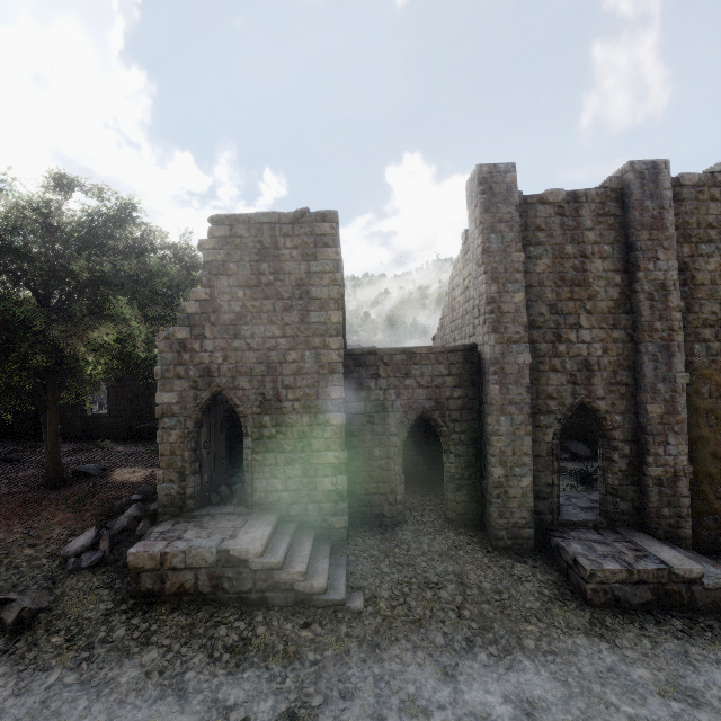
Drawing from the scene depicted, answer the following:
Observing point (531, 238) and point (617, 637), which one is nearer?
point (617, 637)

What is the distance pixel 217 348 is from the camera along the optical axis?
38.5 ft

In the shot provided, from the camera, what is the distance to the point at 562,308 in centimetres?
1216

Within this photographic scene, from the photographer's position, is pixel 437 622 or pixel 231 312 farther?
pixel 231 312

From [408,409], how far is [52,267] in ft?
44.4

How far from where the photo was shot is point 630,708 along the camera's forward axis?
7258 millimetres

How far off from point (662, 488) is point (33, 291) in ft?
74.1

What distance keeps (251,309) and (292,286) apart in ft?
4.98

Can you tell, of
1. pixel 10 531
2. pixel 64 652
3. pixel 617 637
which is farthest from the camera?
pixel 10 531

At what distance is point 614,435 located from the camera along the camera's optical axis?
11.9 m

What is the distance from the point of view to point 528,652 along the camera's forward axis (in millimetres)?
8344

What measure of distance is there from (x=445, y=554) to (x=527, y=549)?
269 cm

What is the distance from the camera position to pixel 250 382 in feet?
38.5

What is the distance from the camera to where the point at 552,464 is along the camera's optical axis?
1198cm

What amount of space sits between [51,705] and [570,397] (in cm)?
1488

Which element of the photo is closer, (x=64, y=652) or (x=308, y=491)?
(x=64, y=652)

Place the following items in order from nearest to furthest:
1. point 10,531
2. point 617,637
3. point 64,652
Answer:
point 64,652
point 617,637
point 10,531

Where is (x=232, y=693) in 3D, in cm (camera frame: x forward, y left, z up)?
(720, 255, -664)

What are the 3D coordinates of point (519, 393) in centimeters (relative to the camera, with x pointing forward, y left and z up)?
(1173, -519, -108)

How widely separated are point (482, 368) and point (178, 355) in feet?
33.4

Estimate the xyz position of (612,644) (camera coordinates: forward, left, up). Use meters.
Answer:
(8.59, -6.00, -6.78)

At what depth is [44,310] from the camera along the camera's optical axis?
507 inches

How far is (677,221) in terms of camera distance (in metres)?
12.2
